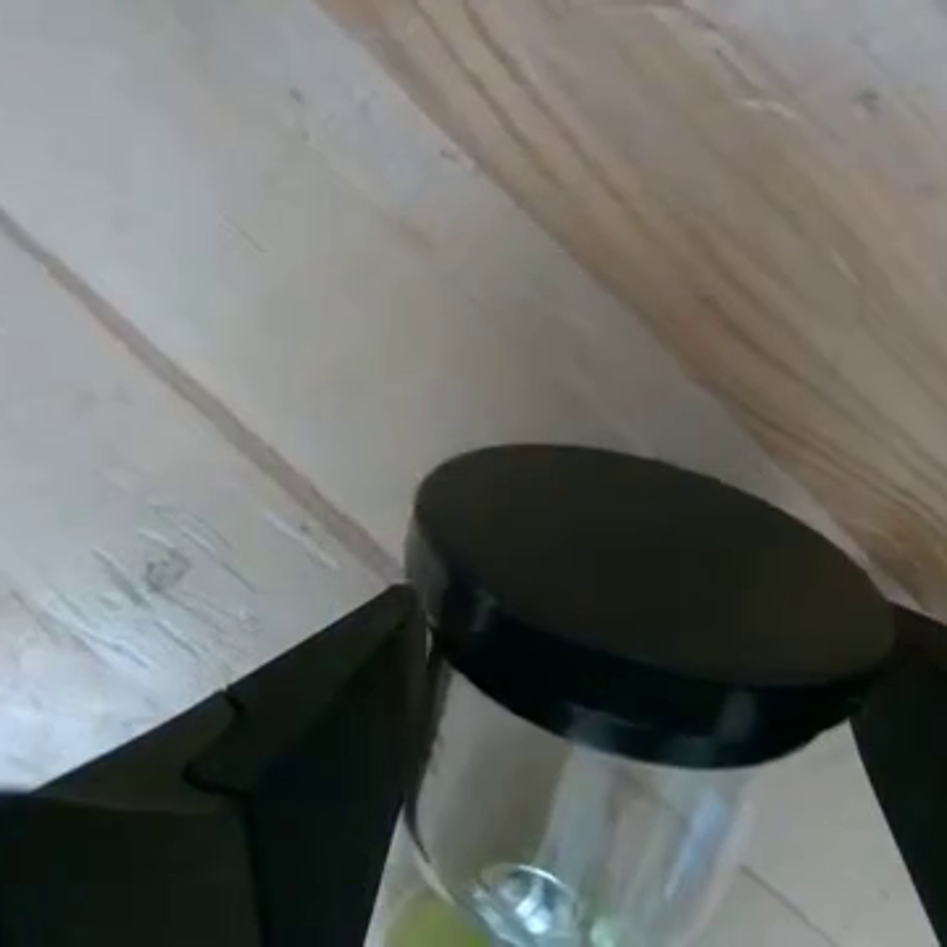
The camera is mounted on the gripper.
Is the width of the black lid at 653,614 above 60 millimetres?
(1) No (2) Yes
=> (1) No
